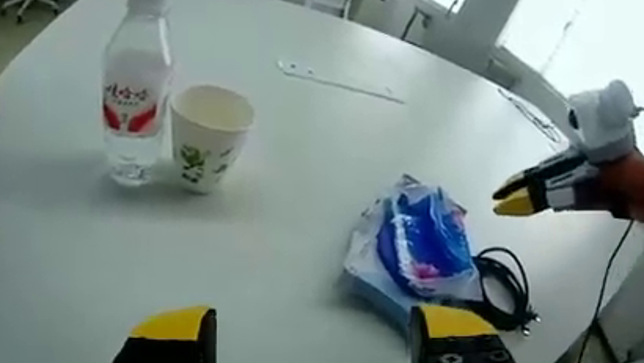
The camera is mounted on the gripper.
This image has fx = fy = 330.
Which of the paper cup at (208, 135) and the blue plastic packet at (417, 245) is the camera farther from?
That would be the blue plastic packet.

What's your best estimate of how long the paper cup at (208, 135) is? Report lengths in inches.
Roughly 3.6 in.

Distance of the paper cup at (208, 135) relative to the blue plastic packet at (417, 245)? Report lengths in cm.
It comes to 23.0 cm.

